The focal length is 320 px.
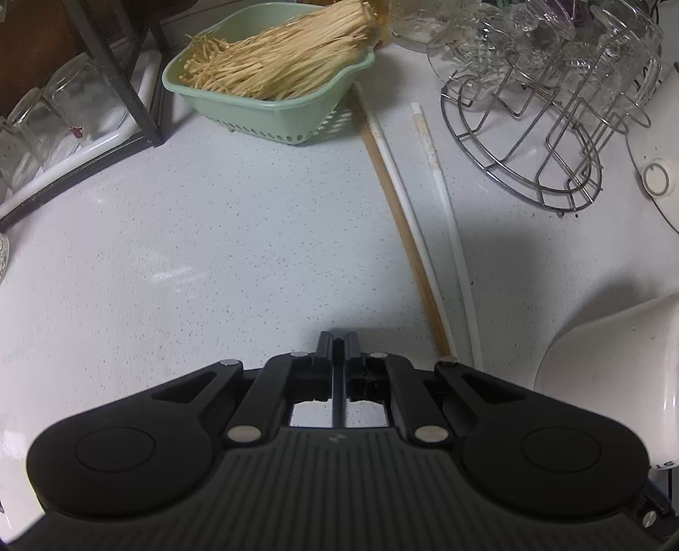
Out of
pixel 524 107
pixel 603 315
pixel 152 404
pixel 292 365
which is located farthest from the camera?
pixel 524 107

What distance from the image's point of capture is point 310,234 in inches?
7.89

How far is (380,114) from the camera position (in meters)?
0.235

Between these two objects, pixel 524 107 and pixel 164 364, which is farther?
pixel 524 107

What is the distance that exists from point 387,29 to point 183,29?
0.766 ft

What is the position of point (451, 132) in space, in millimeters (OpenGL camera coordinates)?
(88, 105, -222)

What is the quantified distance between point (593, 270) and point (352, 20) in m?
0.248

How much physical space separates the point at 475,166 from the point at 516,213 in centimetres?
4.8

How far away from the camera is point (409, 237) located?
0.198 metres

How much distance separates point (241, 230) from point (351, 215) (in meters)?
0.073

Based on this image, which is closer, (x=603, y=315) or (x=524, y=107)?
(x=603, y=315)

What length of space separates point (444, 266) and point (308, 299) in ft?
0.283

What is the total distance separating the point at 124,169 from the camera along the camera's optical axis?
225 mm

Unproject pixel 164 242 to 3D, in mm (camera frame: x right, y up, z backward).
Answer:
(-123, 17, -200)

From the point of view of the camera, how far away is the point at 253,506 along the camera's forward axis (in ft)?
0.132

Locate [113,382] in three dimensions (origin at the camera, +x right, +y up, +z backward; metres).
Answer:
(-0.155, -0.080, -0.167)

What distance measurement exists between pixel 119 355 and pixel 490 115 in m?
0.353

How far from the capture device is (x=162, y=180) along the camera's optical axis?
21.8 cm

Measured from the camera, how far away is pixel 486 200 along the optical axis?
0.208 metres

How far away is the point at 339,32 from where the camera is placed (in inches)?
6.11

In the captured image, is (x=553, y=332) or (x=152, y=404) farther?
(x=553, y=332)

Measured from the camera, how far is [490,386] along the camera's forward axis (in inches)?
3.20

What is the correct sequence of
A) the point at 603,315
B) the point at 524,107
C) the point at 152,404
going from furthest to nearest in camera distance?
the point at 524,107, the point at 603,315, the point at 152,404
